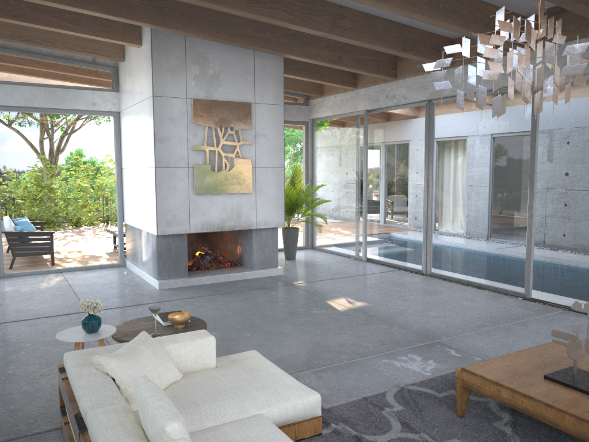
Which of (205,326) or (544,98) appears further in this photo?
(205,326)

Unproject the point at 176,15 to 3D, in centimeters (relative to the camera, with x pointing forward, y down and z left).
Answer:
(640, -258, 148)

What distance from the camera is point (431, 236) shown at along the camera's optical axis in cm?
802

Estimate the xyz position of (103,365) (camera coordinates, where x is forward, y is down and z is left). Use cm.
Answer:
(292, 83, 109)

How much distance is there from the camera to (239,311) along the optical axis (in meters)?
6.08

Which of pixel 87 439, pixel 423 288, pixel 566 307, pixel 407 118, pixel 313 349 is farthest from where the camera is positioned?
pixel 407 118

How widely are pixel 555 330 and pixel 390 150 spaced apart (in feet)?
18.9

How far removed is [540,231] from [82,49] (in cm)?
950

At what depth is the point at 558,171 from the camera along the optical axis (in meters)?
10.5

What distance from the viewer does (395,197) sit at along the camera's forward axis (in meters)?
8.70

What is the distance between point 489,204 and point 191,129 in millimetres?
4306

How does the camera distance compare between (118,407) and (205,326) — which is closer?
(118,407)

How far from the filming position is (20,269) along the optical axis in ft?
26.9

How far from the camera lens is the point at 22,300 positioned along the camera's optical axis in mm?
6612

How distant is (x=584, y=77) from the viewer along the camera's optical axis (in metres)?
2.61

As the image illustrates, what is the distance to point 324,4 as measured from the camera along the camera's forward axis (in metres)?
6.11

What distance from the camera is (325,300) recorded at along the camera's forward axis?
6577mm

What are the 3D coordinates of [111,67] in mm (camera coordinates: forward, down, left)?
(8613, -2588, 3084)

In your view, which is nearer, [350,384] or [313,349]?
[350,384]

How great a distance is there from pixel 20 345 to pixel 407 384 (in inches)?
143

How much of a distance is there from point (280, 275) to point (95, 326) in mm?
4741

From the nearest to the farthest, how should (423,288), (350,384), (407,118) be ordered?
(350,384) → (423,288) → (407,118)

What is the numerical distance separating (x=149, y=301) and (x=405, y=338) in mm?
3317
